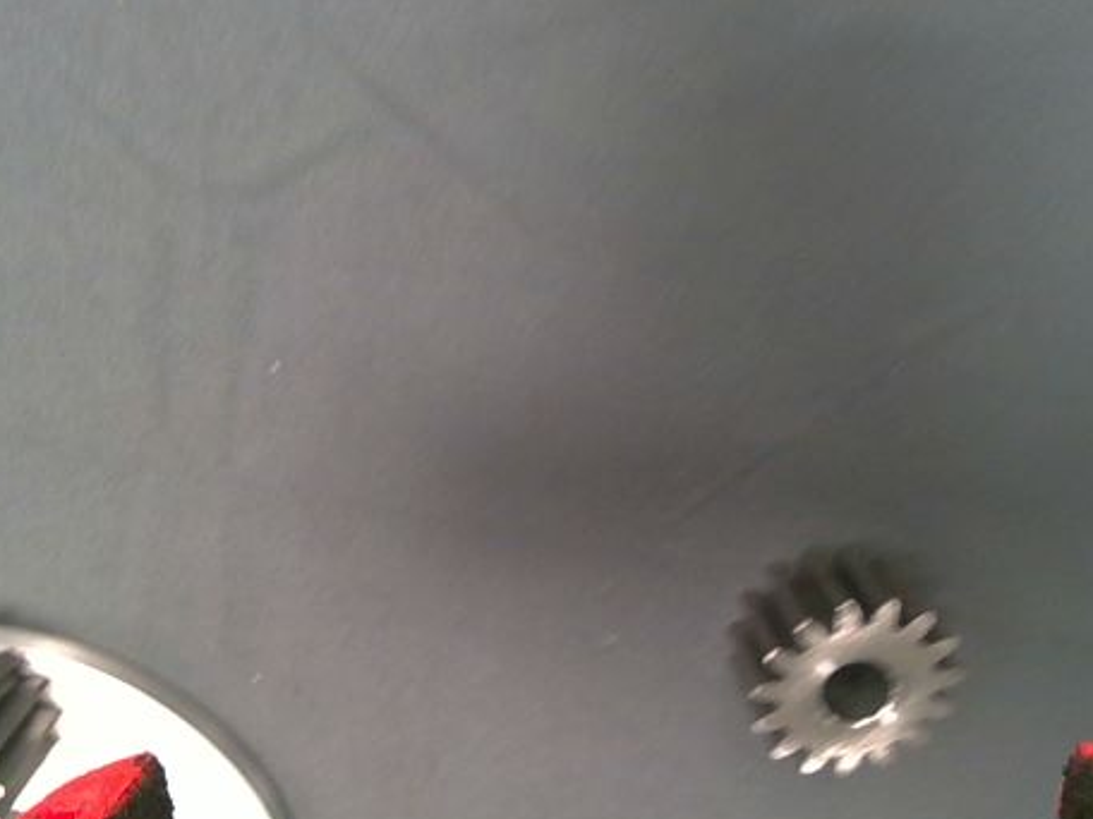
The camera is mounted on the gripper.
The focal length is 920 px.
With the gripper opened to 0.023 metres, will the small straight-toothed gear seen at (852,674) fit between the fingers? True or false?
false
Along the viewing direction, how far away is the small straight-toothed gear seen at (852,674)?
19.9 centimetres
